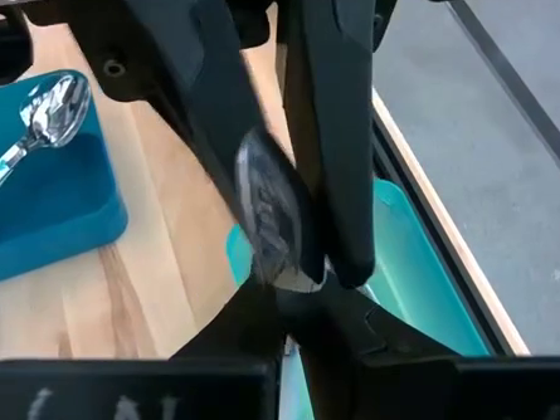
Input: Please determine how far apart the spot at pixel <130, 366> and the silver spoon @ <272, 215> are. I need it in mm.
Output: 35
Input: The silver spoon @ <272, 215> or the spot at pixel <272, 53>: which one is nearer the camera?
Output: silver spoon @ <272, 215>
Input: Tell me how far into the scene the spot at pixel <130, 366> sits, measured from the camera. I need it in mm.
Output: 34
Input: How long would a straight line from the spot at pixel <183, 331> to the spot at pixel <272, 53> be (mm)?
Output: 275
